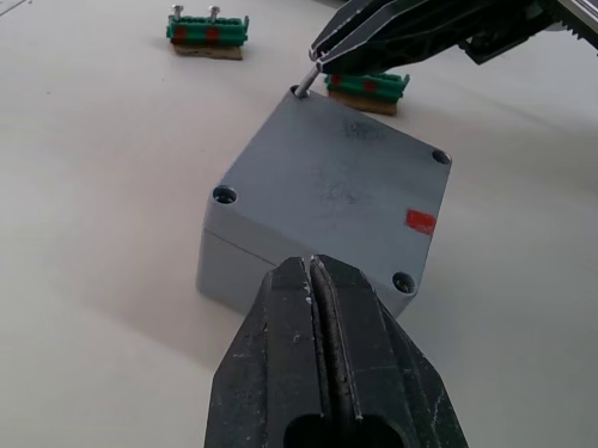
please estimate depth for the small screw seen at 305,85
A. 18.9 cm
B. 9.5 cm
A
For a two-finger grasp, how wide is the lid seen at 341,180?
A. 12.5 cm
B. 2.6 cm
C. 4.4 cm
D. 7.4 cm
D
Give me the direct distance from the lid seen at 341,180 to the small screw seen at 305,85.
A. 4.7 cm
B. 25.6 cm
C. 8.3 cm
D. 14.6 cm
A
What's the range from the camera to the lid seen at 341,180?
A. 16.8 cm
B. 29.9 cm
A
